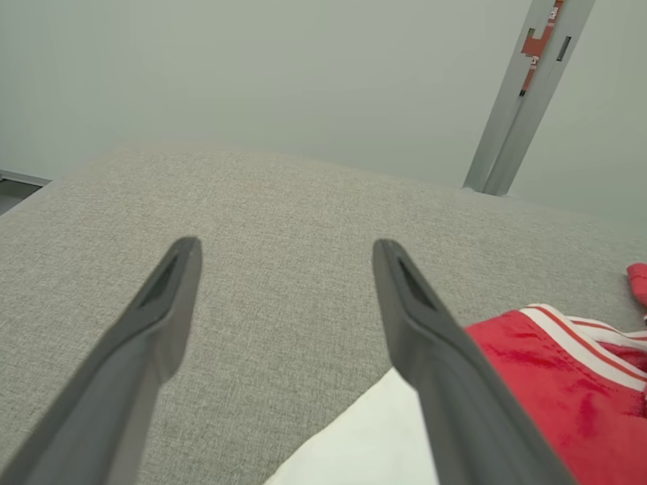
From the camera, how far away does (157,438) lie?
0.623ft

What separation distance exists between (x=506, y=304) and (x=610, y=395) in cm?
7.6

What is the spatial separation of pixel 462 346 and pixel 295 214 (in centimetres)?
28.4

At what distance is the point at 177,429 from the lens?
0.641ft

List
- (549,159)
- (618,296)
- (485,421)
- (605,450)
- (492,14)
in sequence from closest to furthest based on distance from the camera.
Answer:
(485,421), (605,450), (618,296), (492,14), (549,159)

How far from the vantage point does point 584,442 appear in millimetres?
221

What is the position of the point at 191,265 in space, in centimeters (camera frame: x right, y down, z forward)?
(-2.9, 0.5, 9.4)

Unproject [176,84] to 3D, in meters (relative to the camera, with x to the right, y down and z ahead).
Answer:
(-0.257, -0.279, 0.723)

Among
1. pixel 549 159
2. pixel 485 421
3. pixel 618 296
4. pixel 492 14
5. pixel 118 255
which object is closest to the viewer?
pixel 485 421

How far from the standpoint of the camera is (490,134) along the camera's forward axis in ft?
2.383

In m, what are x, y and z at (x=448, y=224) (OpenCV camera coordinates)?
(0.107, -0.016, 0.383)

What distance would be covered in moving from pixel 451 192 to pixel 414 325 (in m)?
0.394

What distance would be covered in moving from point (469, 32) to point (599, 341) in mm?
525

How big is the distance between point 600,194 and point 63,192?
2.622ft

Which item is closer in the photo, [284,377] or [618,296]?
[284,377]

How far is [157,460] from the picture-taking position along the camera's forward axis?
183 millimetres

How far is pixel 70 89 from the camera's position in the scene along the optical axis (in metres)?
0.746

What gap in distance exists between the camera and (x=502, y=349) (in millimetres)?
258

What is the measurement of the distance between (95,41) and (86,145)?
0.207 m

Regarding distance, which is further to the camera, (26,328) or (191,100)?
(191,100)

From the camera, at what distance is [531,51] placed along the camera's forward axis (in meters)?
0.654

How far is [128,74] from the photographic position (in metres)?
0.722

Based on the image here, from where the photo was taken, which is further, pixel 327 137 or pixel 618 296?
pixel 327 137
